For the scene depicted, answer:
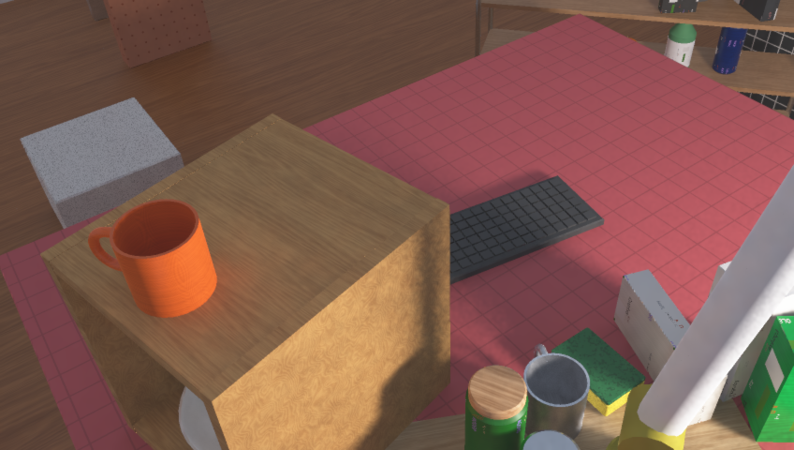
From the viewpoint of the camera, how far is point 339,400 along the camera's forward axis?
2.606 ft

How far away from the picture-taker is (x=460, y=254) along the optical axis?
116.0cm

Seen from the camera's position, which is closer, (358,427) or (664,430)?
(664,430)

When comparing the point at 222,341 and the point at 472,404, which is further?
the point at 472,404

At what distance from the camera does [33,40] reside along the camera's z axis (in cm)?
313.8

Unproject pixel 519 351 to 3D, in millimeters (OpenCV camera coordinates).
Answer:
(168, 173, 1040)

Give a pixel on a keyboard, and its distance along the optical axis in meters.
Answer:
(516,226), 1.201 meters

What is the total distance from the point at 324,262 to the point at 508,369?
249 millimetres

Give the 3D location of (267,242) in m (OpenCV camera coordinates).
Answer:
(-0.132, 0.018, 0.768)

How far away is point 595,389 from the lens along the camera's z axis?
950mm

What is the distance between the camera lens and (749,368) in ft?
3.051

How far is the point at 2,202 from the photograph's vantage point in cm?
235.7

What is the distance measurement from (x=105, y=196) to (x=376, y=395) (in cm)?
139.8

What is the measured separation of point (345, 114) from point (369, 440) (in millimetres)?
763

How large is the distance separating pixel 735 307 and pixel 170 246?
0.521 metres

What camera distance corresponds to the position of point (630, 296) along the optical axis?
1002 mm

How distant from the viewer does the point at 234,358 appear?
0.660 meters

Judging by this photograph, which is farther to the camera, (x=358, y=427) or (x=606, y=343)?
(x=606, y=343)
